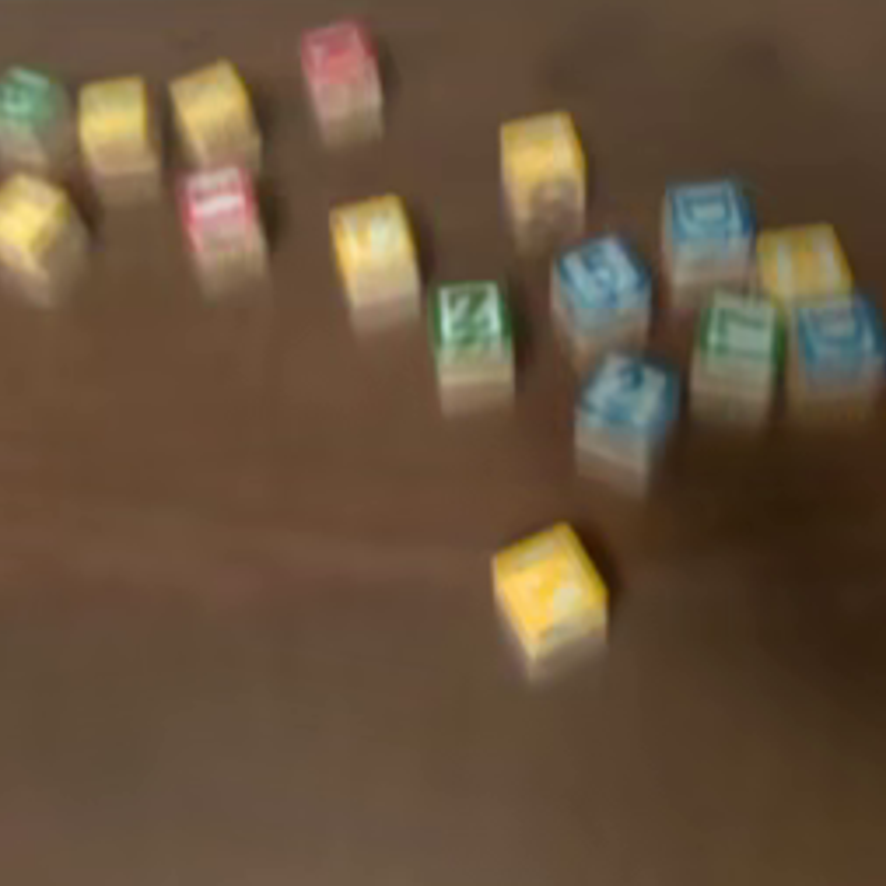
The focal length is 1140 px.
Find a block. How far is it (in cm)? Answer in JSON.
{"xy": [555, 607], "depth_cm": 37.9}
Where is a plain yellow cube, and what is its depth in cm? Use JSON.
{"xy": [803, 260], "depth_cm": 43.9}
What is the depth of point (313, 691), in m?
0.403
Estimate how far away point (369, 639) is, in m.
0.410
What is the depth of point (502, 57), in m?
0.546
